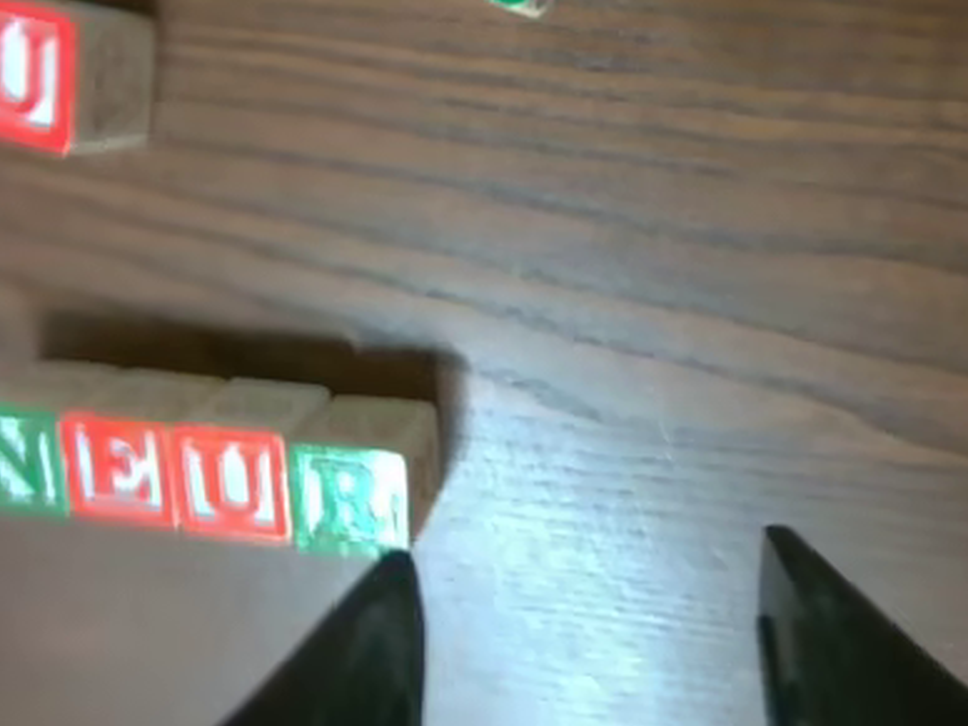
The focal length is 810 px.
[request] My fingers need to get to the cube at (x=51, y=58). Left or right, up or down, forward or back, by how much each? A rough figure will do.
[reply] left: 11 cm, up: 5 cm, forward: 11 cm
